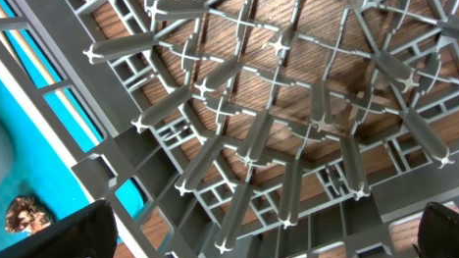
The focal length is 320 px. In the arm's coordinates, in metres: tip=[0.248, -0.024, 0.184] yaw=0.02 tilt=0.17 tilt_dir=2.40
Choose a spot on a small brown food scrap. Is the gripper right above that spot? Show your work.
Small brown food scrap: pixel (27, 217)
Where the gripper would land: (293, 77)
Error right in the image ≈ -0.282 m
Error up in the image ≈ -0.162 m
Image right, in the arm's axes = (cos(yaw), sin(yaw)) = (cos(0.02), sin(0.02)) = (1.000, 0.020)
Image up, in the arm's axes = (-sin(yaw), cos(yaw)) = (-0.020, 1.000)
Move = error right × image right + error up × image up = -0.282 × (1.000, 0.020) + (-0.162) × (-0.020, 1.000) = (-0.279, -0.168) m
Target = tip + move = (0.248, -0.024) + (-0.279, -0.168) = (-0.031, -0.192) m
Distance to move = √((-0.279)² + (-0.168)²) = 0.326 m
Lined up (within 0.02 m)? 0.326 ≥ 0.02, so no
